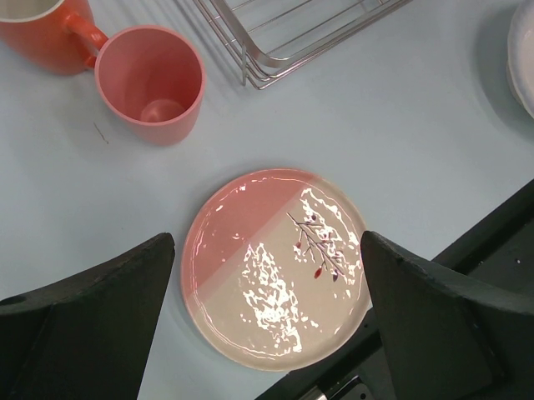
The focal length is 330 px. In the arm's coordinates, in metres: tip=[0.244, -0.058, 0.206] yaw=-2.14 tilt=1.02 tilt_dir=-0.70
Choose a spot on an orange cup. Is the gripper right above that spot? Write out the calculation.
Orange cup: pixel (52, 32)
Where the gripper would land: (232, 243)
Error right in the image: about -0.144 m
Error up in the image: about 0.161 m
Image right, in the arm's axes = (cos(yaw), sin(yaw)) = (cos(-2.14), sin(-2.14)) = (-0.539, -0.842)
Image up, in the arm's axes = (-sin(yaw), cos(yaw)) = (0.842, -0.539)
Move = error right * image right + error up * image up = -0.144 * (-0.539, -0.842) + 0.161 * (0.842, -0.539) = (0.213, 0.034) m
New position = tip + move = (0.244, -0.058) + (0.213, 0.034) = (0.457, -0.024) m
Distance to move = sqrt(0.213^2 + 0.034^2) = 0.216 m
Lined up (within 0.02 m)? 0.216 >= 0.02, so no
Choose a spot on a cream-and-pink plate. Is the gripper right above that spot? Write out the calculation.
Cream-and-pink plate: pixel (275, 291)
Where the gripper would land: (232, 243)
Error right in the image: about 0.046 m
Error up in the image: about -0.049 m
Image right, in the arm's axes = (cos(yaw), sin(yaw)) = (cos(-2.14), sin(-2.14)) = (-0.539, -0.842)
Image up, in the arm's axes = (-sin(yaw), cos(yaw)) = (0.842, -0.539)
Move = error right * image right + error up * image up = 0.046 * (-0.539, -0.842) + (-0.049) * (0.842, -0.539) = (-0.066, -0.012) m
New position = tip + move = (0.244, -0.058) + (-0.066, -0.012) = (0.178, -0.070) m
Distance to move = sqrt((-0.066)^2 + (-0.012)^2) = 0.067 m
Lined up (within 0.02 m)? 0.067 >= 0.02, so no
